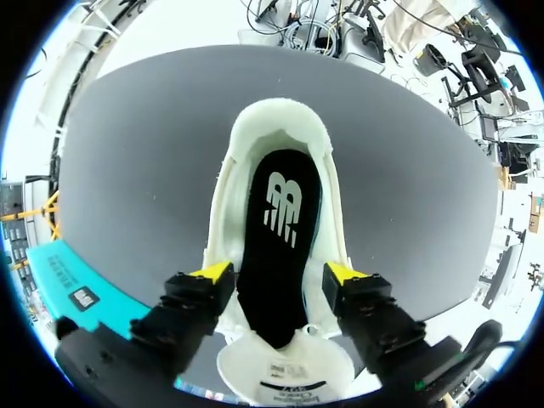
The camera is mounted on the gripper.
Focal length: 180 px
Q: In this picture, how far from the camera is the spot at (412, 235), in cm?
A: 19.5 cm.
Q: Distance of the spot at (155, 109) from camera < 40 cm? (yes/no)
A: Yes.
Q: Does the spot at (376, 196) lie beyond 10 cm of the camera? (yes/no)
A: Yes.
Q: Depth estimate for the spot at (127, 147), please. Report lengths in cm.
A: 18.1 cm.
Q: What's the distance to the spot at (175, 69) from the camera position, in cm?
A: 17.4 cm.
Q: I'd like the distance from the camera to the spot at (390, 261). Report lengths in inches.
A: 7.7 in.
